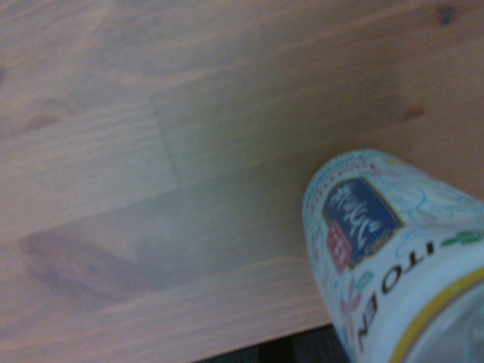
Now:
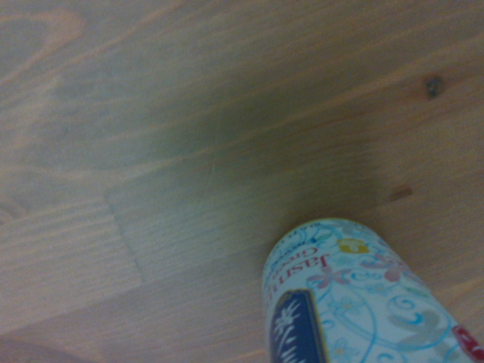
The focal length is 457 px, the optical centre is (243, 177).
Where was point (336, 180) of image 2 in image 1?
[357, 97]
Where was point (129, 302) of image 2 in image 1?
[165, 202]
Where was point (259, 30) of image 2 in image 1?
out of view
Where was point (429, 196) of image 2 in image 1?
[440, 117]
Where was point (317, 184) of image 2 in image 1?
[339, 101]
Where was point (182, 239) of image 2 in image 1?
[216, 145]
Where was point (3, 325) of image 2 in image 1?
[49, 218]
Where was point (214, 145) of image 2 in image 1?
[250, 59]
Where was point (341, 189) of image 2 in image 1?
[361, 106]
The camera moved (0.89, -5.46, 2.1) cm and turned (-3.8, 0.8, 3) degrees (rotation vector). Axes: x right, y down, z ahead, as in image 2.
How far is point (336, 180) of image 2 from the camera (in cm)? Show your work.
In image 1: (357, 97)
Lens distortion: small
With the camera's turn undone = (357, 97) rotated by (3.8, -0.8, -3) degrees = (347, 60)
Disparity in y = 60 − 180 = -120 px
Pixels from centre = 60 − 177 = -117 px
Depth = (focal length × move down − pixels from centre × move ahead) / disparity = (457 × (-5.46) − (-117) × 2.1) / (-120) = (-2495.22 − (-245.7)) / (-120) = -2249.52 / (-120) = 18.7 cm
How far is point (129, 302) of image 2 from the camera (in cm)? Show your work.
In image 1: (165, 202)
Lens distortion: small
With the camera's turn undone = (165, 202) rotated by (3.8, -0.8, -3) degrees = (159, 176)
Disparity in y = 176 − 302 = -126 px
Pixels from centre = 176 − 177 = -1 px
Depth = (focal length × move down − pixels from centre × move ahead) / disparity = (457 × (-5.46) − (-1) × 2.1) / (-126) = (-2495.22 − (-2.1)) / (-126) = -2493.12 / (-126) = 19.8 cm
